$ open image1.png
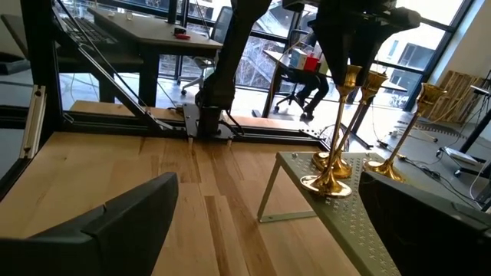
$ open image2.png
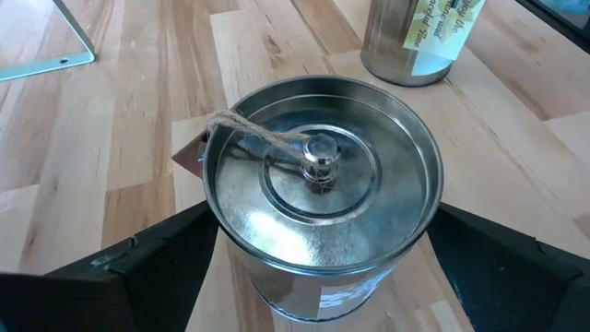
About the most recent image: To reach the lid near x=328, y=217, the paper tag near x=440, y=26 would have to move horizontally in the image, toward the left.
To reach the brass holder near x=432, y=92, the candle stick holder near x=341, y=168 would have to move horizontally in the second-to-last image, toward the right.
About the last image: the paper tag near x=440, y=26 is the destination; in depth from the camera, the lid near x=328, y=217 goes farther
